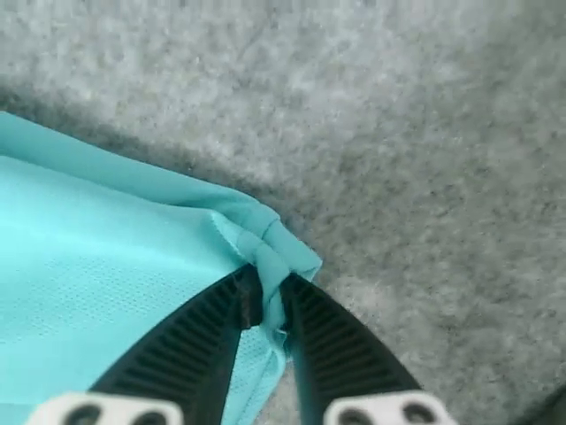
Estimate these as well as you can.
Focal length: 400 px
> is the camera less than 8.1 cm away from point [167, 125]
Nope
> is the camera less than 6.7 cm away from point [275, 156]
Nope
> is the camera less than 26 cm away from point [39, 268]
Yep
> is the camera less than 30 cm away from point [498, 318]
Yep
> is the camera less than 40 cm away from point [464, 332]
Yep
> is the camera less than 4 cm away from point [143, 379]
Nope
